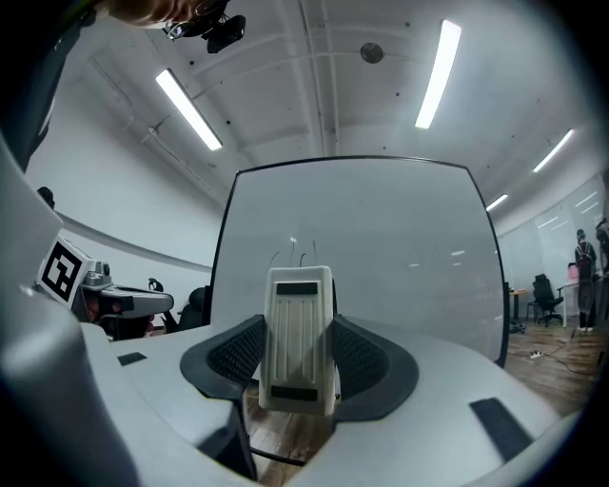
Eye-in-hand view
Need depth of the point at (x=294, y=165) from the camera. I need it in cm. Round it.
62 cm.
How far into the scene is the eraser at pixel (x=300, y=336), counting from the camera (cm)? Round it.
9 cm.
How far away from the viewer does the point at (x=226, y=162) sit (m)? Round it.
2.45 m.
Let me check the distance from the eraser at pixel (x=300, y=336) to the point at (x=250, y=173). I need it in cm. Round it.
76 cm.
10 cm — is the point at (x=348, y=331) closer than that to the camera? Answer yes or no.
Yes.
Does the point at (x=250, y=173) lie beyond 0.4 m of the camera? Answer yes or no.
Yes.
